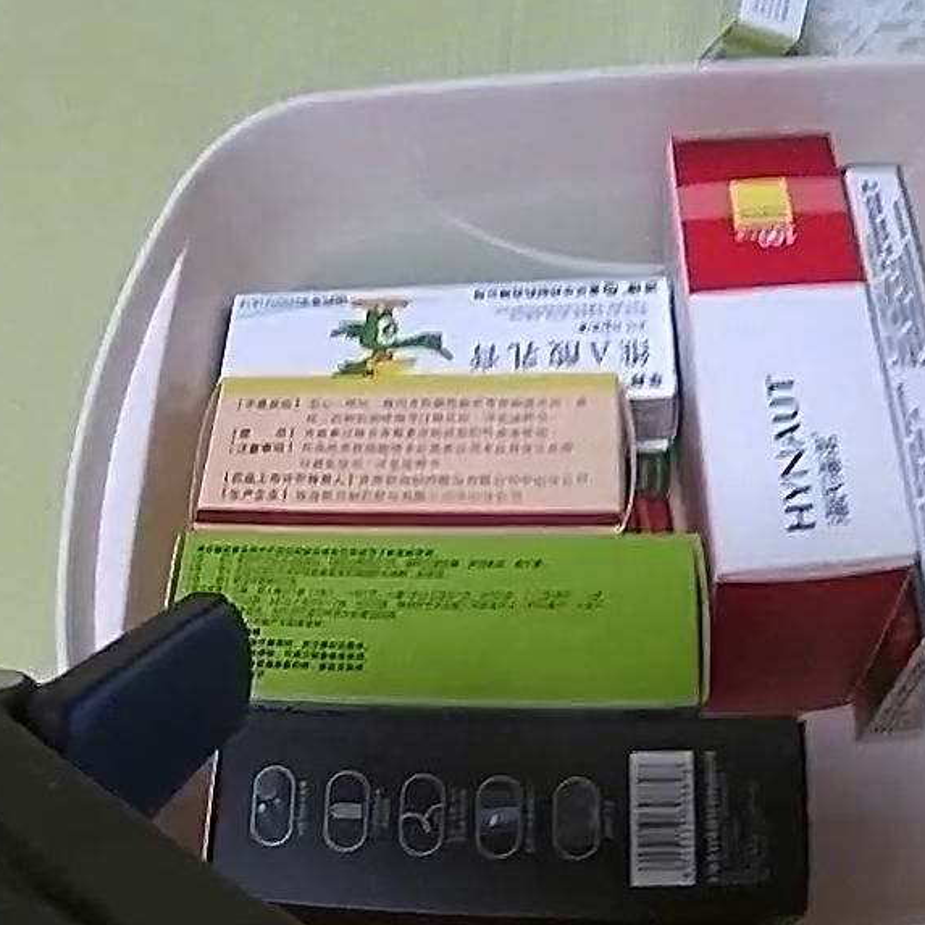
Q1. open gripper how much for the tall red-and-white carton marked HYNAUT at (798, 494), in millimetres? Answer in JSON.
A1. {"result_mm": 49}

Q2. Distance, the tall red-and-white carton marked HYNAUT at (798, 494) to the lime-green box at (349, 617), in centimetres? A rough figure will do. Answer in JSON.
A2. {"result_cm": 10}

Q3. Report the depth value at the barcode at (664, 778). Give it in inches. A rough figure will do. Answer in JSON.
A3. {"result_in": 9}

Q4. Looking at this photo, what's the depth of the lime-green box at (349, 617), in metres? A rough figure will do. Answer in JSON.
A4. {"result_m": 0.26}

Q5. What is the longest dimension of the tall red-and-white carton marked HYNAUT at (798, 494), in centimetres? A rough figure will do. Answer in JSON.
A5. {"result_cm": 16}

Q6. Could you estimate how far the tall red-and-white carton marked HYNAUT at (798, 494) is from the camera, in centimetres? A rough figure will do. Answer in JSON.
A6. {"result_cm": 27}

